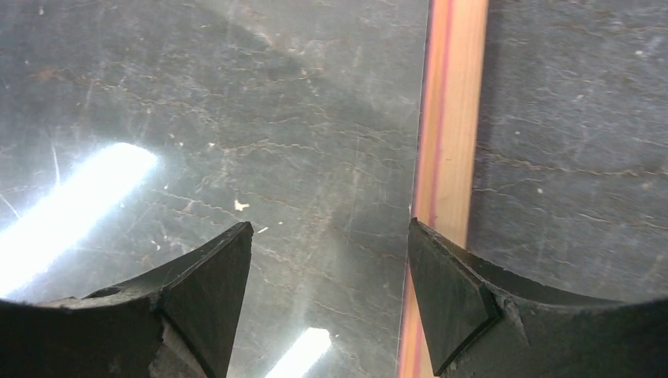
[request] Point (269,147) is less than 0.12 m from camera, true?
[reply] No.
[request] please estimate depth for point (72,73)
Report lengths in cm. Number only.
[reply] 27.8
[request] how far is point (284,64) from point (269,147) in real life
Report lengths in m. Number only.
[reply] 0.052
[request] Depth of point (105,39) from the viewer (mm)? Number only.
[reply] 265
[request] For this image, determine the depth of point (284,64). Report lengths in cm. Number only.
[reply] 20.7
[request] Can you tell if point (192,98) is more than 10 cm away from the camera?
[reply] Yes.
